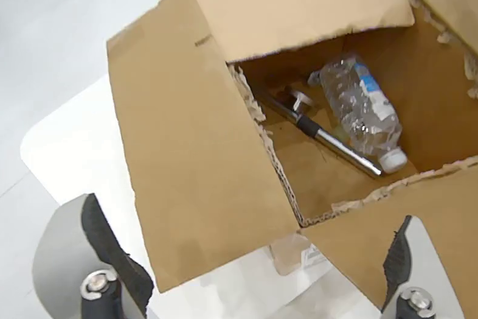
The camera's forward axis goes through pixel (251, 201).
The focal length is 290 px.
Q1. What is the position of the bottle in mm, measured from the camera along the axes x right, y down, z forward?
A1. (149, -120, 390)

